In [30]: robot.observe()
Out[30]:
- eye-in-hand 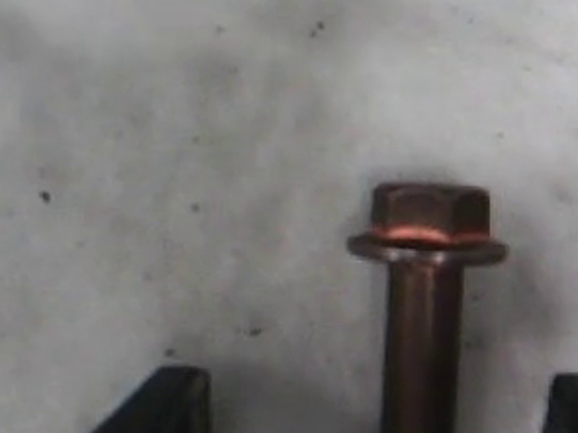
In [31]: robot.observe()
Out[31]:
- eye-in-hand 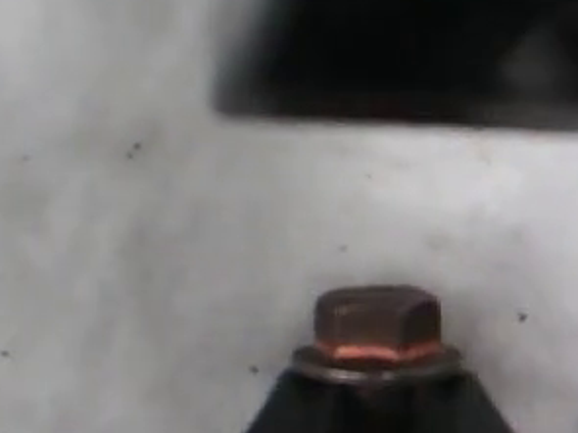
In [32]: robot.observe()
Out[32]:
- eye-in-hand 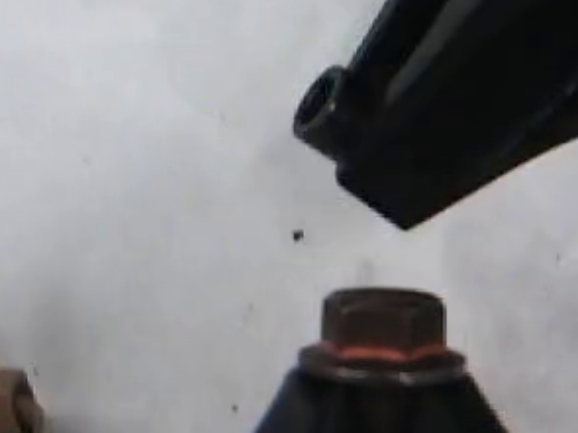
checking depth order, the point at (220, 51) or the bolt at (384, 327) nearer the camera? Weighing the point at (220, 51) against the bolt at (384, 327) for camera distance, the nearer is the bolt at (384, 327).
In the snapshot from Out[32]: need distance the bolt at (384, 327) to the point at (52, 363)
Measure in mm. The real-world distance between the bolt at (384, 327) and the point at (52, 363) is approximately 158 millimeters.
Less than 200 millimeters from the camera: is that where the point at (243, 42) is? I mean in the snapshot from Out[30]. Yes
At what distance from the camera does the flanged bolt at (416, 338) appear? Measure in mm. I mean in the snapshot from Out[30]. The depth at the flanged bolt at (416, 338) is 118 millimeters.
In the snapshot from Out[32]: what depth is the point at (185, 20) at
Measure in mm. The point at (185, 20) lies at roughly 273 millimeters from the camera.
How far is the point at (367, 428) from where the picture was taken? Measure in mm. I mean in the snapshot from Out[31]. The estimated depth of the point at (367, 428) from the camera is 107 millimeters.
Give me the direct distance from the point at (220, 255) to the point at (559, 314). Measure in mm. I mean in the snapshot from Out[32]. The distance of the point at (220, 255) from the point at (559, 314) is about 93 millimeters.
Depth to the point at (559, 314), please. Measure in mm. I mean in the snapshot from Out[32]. The point at (559, 314) appears at a camera distance of 260 millimeters.
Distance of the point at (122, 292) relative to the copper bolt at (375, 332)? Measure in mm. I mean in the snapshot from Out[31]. A string stretched from the copper bolt at (375, 332) to the point at (122, 292) would measure 31 millimeters.
